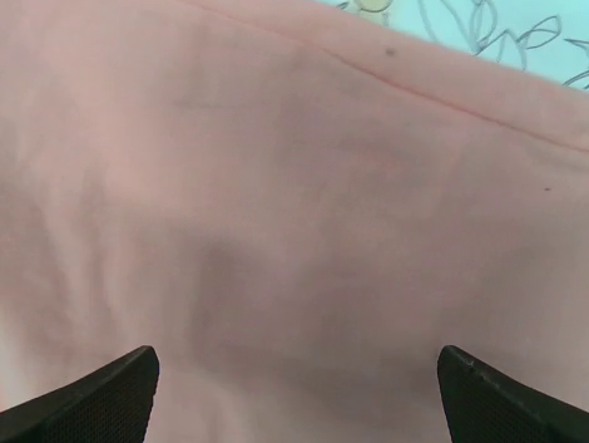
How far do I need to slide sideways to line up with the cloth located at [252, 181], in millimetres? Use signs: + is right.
-14

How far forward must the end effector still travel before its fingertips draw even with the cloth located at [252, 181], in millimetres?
46

